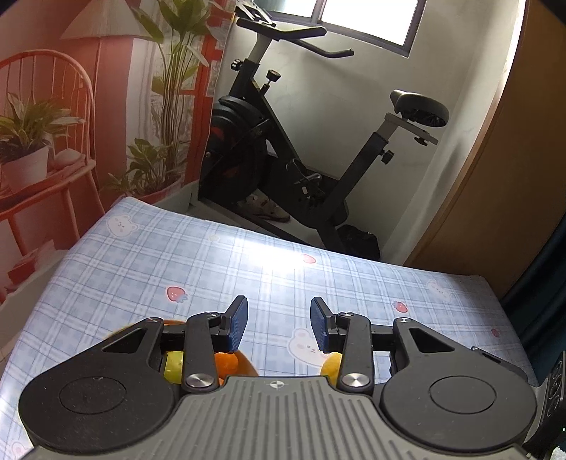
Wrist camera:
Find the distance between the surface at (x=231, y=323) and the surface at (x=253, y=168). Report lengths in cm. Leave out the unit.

103.0

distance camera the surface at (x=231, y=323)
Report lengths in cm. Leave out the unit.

10.2

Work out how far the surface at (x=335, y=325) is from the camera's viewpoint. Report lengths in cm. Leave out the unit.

10.6

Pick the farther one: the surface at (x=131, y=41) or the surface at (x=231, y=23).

surface at (x=231, y=23)

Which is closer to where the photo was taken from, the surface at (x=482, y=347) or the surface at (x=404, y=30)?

surface at (x=482, y=347)

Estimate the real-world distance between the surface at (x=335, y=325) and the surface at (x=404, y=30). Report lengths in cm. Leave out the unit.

141.1

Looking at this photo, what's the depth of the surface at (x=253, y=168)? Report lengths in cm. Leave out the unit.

107.5

